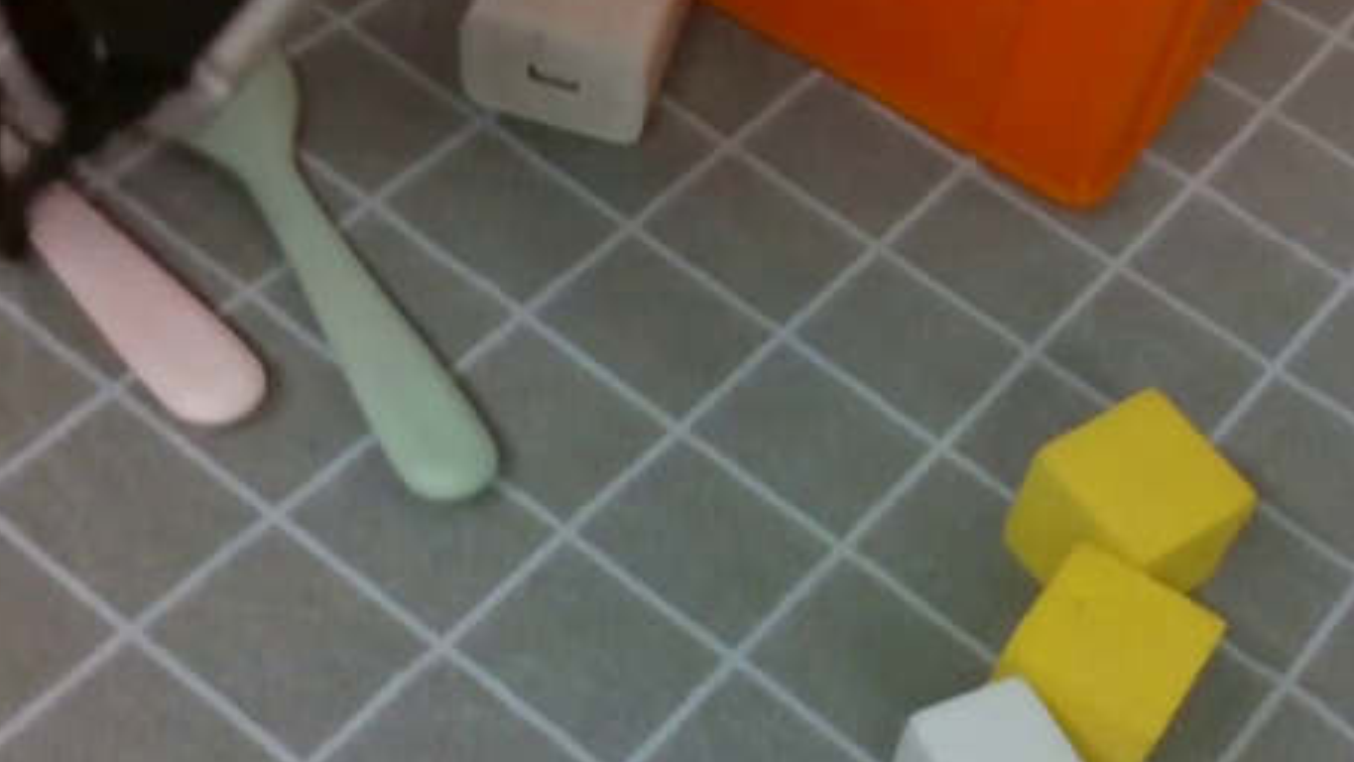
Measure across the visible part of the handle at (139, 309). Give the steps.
Real size ≈ 2.1 cm
Opposite edges: (108, 341), (171, 277)
Size in pixels = √((171 − 108)² + (341 − 277)²) = 90 px
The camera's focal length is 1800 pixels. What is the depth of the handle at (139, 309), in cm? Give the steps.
Distance from the camera = focal length × real size ÷ size in pixels = 1800 × 2.1 ÷ 90 = 42.0 cm
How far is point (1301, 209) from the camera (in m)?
0.498
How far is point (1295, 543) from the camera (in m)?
0.440
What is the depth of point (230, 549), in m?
0.396
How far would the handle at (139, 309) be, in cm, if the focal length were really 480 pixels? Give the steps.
Distance from the camera = focal length × real size ÷ size in pixels = 480 × 2.1 ÷ 90 = 11.2 cm
